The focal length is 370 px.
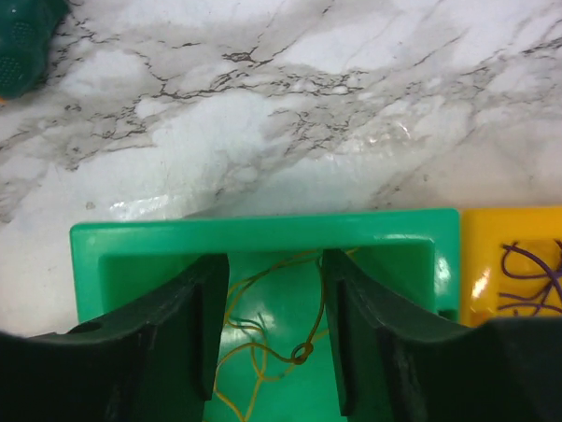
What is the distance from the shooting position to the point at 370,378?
0.070 m

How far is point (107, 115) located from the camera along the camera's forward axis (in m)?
0.188

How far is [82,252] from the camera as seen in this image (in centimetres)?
11.2

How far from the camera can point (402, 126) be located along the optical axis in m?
0.185

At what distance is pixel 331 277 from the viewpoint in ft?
0.406

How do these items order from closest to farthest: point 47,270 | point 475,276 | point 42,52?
point 475,276 < point 42,52 < point 47,270

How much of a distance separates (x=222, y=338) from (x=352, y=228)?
0.117 m

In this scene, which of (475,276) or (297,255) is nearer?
(475,276)

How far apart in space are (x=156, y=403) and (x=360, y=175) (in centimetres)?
14.4

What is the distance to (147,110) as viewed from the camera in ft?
0.613

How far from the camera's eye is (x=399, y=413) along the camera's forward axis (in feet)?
0.196

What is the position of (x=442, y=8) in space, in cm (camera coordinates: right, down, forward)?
(8.0, -10.1, 17.9)

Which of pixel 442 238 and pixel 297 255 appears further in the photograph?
pixel 297 255

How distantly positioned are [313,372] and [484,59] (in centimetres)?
18.4

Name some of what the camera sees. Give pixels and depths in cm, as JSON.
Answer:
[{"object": "green bin", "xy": [268, 229], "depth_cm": 11.1}]

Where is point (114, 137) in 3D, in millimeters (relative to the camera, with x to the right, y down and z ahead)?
(-85, -38, 189)

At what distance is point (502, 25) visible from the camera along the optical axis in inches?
7.05

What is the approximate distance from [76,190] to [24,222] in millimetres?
33
